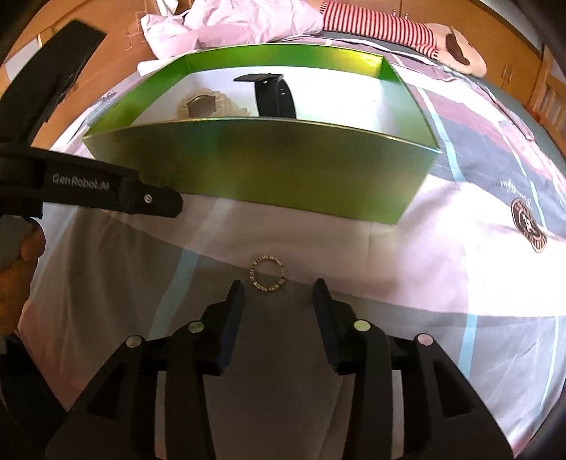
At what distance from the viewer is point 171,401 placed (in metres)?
0.041

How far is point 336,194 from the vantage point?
0.133m

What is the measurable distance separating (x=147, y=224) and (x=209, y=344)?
0.432 feet

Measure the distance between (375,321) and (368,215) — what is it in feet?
0.233

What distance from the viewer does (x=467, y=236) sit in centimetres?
13.4

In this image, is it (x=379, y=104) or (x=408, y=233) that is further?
(x=379, y=104)

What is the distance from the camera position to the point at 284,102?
0.537 ft

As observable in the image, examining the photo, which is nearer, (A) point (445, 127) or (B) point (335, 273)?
(B) point (335, 273)

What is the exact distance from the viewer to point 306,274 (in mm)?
132

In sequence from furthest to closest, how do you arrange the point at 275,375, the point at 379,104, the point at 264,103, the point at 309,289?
1. the point at 379,104
2. the point at 264,103
3. the point at 309,289
4. the point at 275,375

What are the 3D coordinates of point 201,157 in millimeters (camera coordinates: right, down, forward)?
(-50, -47, 127)

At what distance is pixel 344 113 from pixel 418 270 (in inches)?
7.50

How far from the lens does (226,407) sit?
0.301 feet

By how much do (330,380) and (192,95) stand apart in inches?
11.05

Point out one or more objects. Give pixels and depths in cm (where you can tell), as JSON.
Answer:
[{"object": "striped plush", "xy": [382, 28]}, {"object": "beaded ring", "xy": [267, 272]}, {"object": "box", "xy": [268, 166], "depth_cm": 12.4}]

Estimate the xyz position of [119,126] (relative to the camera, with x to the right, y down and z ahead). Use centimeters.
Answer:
(-17.2, -11.1, 16.7)

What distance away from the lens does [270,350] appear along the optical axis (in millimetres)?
110

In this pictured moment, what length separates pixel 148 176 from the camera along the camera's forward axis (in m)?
0.157
